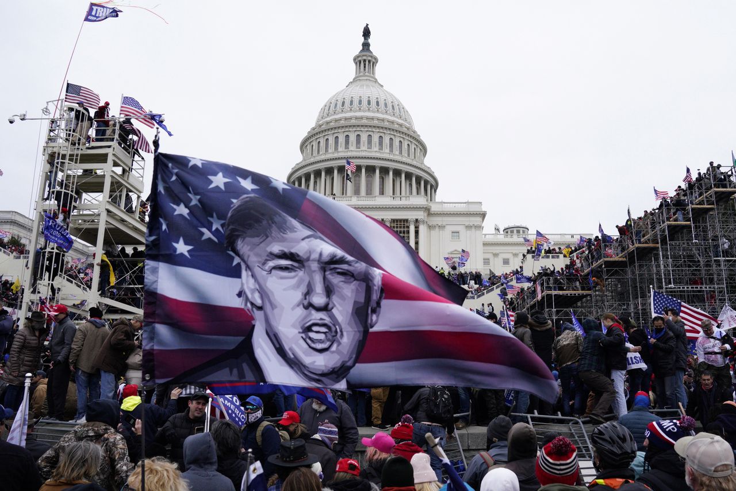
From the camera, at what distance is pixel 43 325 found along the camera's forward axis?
9953 mm

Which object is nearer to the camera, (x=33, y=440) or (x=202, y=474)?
(x=202, y=474)

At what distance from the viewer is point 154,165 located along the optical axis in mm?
4840

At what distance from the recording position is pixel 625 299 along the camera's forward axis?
1238 inches

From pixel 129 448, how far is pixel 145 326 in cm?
279

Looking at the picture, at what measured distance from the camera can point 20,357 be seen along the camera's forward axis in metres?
9.80

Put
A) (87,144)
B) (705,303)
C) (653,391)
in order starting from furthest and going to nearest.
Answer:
(705,303) → (87,144) → (653,391)

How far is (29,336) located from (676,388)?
32.8 feet

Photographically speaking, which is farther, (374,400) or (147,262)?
(374,400)

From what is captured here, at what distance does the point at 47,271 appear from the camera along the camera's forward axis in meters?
18.5

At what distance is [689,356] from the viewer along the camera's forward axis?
14.1 metres

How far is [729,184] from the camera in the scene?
2633cm

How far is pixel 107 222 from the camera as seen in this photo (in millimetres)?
20578

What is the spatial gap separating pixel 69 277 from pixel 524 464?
1878 cm

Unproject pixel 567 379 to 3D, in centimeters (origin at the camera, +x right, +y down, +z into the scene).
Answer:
(306, 205, 1009)

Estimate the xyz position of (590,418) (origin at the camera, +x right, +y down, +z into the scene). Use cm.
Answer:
(309, 240, 918)

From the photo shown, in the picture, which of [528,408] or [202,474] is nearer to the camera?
[202,474]

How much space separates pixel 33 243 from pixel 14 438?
15.2m

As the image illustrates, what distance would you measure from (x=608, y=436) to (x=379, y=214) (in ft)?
226

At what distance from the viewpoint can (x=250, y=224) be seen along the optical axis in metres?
4.89

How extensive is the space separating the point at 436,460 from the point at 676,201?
78.5 ft

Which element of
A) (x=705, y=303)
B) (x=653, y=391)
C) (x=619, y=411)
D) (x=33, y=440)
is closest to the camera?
(x=33, y=440)

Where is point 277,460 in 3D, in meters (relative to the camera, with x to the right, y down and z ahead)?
(-0.67, 1.59, 4.89)
